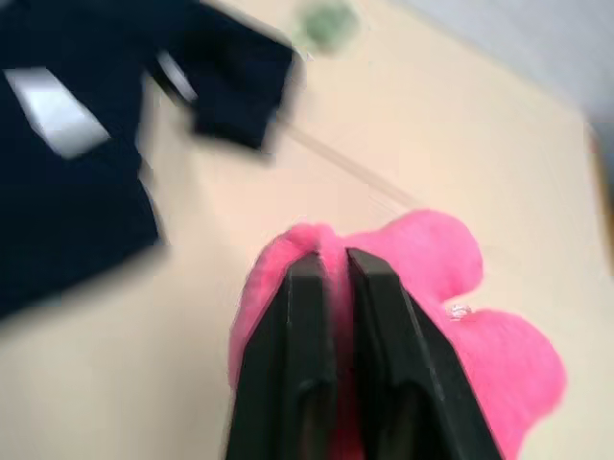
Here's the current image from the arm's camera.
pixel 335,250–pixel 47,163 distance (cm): 22
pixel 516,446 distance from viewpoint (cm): 9
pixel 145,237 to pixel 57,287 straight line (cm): 5
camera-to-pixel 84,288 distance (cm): 21
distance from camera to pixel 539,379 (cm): 11
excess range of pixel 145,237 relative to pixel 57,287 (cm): 3
